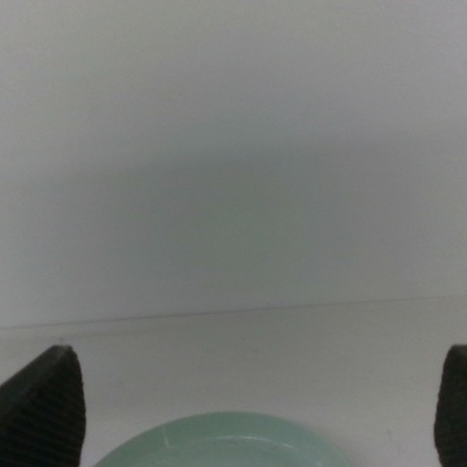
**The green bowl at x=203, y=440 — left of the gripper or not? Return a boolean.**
True

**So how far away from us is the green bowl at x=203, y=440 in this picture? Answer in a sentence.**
The depth is 441 mm.

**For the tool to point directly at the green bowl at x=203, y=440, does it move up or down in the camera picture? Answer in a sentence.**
Go down.

